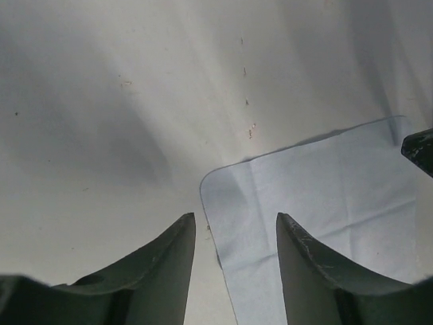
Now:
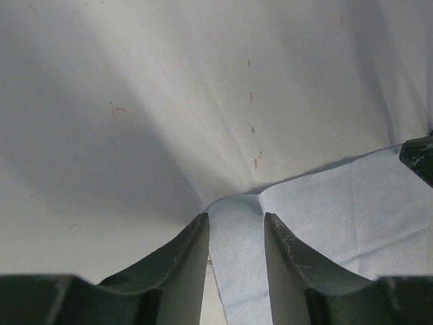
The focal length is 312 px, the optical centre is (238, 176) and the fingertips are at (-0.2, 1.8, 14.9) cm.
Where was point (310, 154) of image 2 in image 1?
[301, 126]
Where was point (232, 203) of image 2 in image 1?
[227, 173]
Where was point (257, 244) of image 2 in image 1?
[252, 211]
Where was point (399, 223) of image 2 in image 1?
[387, 195]
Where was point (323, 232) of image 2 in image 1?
[315, 201]
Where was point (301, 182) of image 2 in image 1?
[292, 152]
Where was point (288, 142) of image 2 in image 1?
[280, 114]
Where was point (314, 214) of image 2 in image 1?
[305, 184]
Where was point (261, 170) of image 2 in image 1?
[255, 140]
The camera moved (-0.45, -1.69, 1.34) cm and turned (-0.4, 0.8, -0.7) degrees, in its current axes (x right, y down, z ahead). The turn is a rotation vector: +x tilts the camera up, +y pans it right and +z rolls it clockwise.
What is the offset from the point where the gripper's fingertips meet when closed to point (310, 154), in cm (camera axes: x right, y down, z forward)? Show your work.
Match in image 1: (301, 126)
Lens distortion: small
Corrected for the turn = (301, 126) rotated by (0.4, -0.8, 0.7) degrees = (297, 125)
Parallax in y = 125 - 154 = -29 px
Pixels from centre = 125 - 176 = -51 px
Depth = (focal length * move down - pixels from centre * move ahead) / parallax = (312 * (-1.69) - (-51) * 1.34) / (-29) = (-527.28 - (-68.34)) / (-29) = -458.94 / (-29) = 15.8 cm
Right of the camera = (x - centre x) * depth / focal length = (310 - 238) * 15.8 / 312 = 3.6 cm
Down from the camera = (y - centre y) * depth / focal length = (154 - 176) * 15.8 / 312 = -1.1 cm
From the fingertips = (right, down, depth) - fingertips = (3.6, -1.1, 15.8) - (-0.2, 1.8, 14.9) = (3.8, -2.9, 0.9) cm
Between the fingers? no
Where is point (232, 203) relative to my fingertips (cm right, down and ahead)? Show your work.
Match in image 1: (227, 173)
Lens distortion: small
Corrected for the turn = (227, 173) rotated by (0.4, -0.8, 0.7) degrees = (223, 171)
Parallax in y = 171 - 203 = -32 px
Pixels from centre = 171 - 176 = -5 px
Depth = (focal length * move down - pixels from centre * move ahead) / parallax = (312 * (-1.69) - (-5) * 1.34) / (-32) = (-527.28 - (-6.7)) / (-32) = -520.58 / (-32) = 16.3 cm
Right of the camera = (x - centre x) * depth / focal length = (232 - 238) * 16.3 / 312 = -0.3 cm
Down from the camera = (y - centre y) * depth / focal length = (203 - 176) * 16.3 / 312 = 1.4 cm
From the fingertips = (right, down, depth) - fingertips = (-0.3, 1.4, 16.3) - (-0.2, 1.8, 14.9) = (-0.1, -0.4, 1.4) cm
Between the fingers? maybe
